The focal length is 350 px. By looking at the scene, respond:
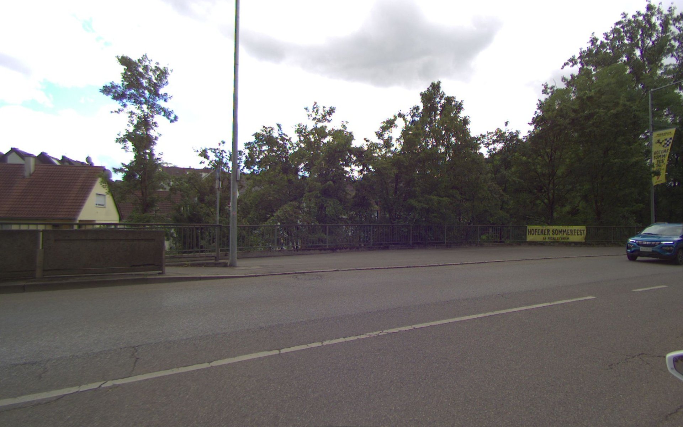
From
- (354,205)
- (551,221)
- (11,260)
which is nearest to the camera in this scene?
(11,260)

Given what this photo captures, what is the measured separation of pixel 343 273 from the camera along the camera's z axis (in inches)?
338

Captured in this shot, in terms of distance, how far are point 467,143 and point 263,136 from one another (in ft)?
42.7

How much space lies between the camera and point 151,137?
15431 millimetres

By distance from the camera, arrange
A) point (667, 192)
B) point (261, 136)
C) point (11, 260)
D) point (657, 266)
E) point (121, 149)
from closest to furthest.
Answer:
point (11, 260), point (657, 266), point (121, 149), point (261, 136), point (667, 192)

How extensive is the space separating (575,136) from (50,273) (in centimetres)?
3014

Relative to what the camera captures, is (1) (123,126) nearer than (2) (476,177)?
Yes

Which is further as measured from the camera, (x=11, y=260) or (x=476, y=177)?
(x=476, y=177)

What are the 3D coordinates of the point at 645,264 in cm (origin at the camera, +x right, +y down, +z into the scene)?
(995, 155, 1155)

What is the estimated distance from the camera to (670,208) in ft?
95.0

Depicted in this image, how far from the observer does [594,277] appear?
891 centimetres

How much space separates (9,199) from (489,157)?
39.9 meters

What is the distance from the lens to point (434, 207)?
64.6 feet

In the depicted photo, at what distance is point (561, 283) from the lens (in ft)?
26.1

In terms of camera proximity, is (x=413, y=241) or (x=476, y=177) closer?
(x=413, y=241)

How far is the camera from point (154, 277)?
7.23 metres

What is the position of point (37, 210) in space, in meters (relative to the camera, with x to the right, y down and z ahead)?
(-26.36, -0.45, 30.07)

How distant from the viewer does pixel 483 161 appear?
25282mm

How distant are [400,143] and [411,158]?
1.03 m

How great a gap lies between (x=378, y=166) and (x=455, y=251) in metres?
5.42

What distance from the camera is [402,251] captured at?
49.3 ft

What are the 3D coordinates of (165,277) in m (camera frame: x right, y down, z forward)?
(-3.72, 1.23, 7.30)

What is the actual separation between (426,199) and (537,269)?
29.2 feet
